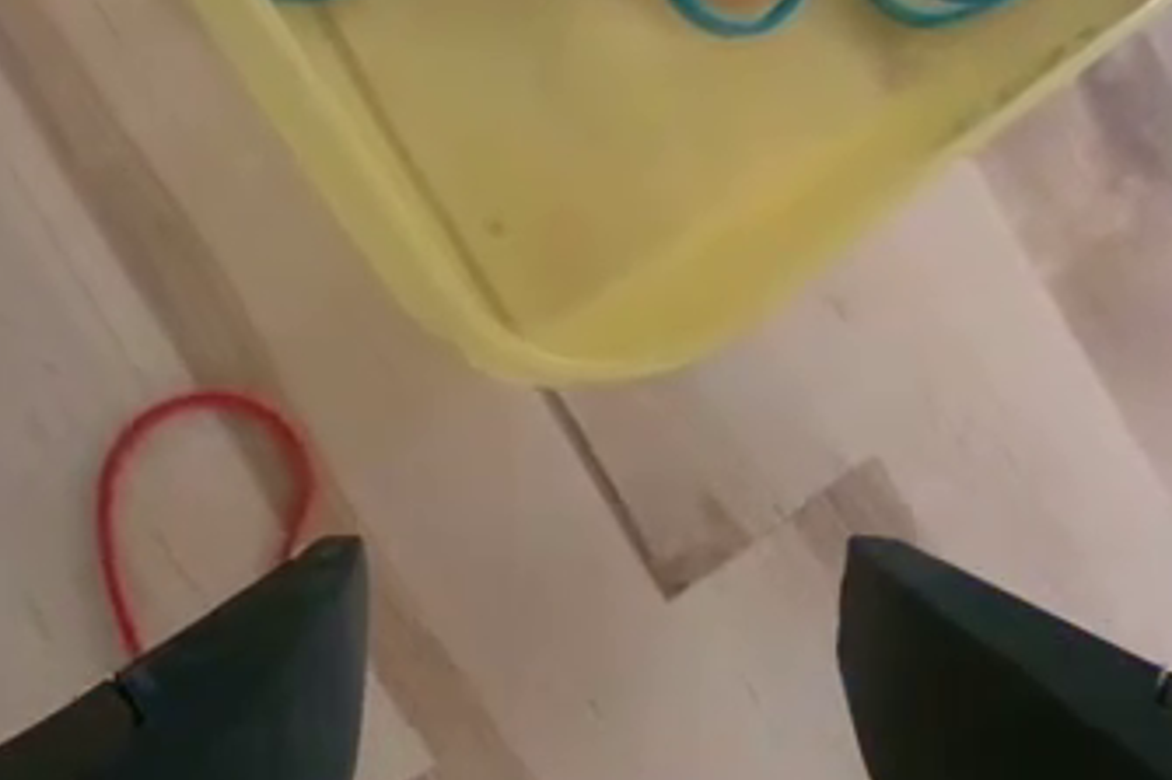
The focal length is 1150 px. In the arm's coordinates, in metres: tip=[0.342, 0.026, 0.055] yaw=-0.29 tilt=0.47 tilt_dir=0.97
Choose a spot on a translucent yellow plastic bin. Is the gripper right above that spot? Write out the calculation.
Translucent yellow plastic bin: pixel (599, 173)
Spot straight below the gripper: (522, 563)
Error right in the image ~ 0.012 m
Error up in the image ~ 0.062 m
Image right, in the arm's axes = (cos(yaw), sin(yaw)) = (cos(-0.29), sin(-0.29)) = (0.958, -0.286)
Image up, in the arm's axes = (-sin(yaw), cos(yaw)) = (0.286, 0.958)
Move = error right * image right + error up * image up = 0.012 * (0.958, -0.286) + 0.062 * (0.286, 0.958) = (0.029, 0.056) m
New position = tip + move = (0.342, 0.026) + (0.029, 0.056) = (0.371, 0.082) m
Distance to move = sqrt(0.029**2 + 0.056**2) = 0.063 m
Lined up (within 0.02 m)? 0.063 >= 0.02, so no
